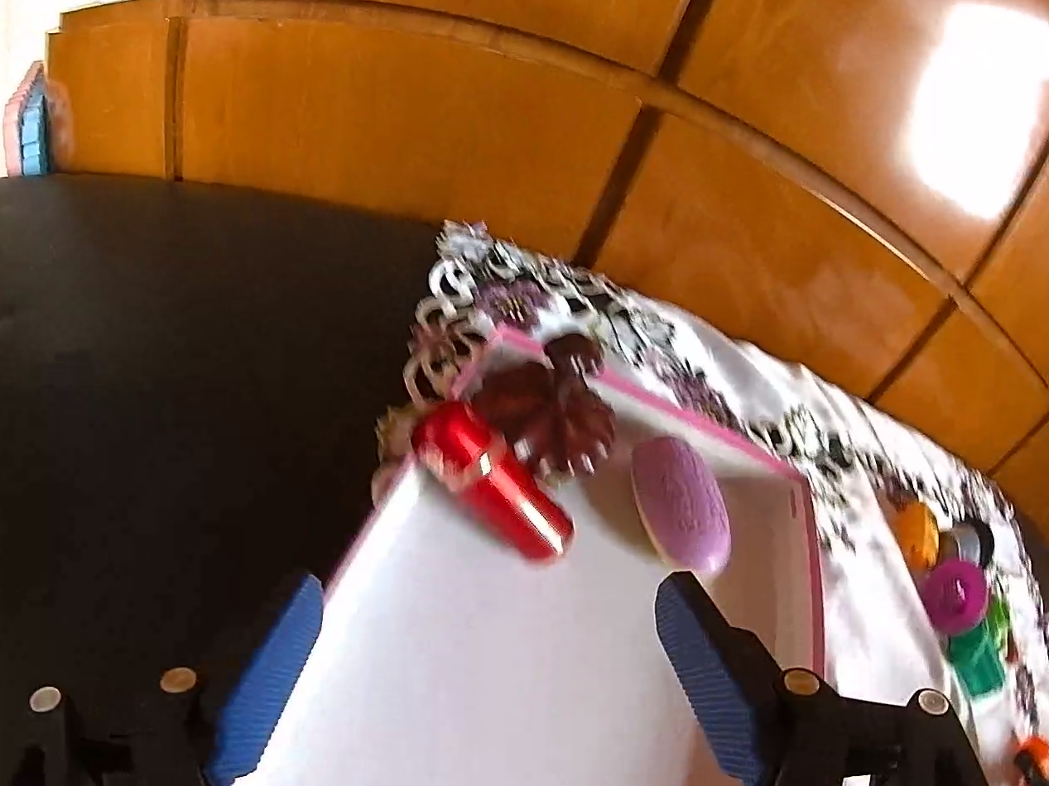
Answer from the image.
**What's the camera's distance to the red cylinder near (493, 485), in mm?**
I'd say 175 mm.

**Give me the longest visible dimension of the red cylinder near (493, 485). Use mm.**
Probably 72 mm.

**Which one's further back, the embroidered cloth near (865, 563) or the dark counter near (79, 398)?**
The embroidered cloth is the farther one.

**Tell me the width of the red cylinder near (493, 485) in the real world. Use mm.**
25 mm or so.

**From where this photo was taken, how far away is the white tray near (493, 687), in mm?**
160 mm, roughly.

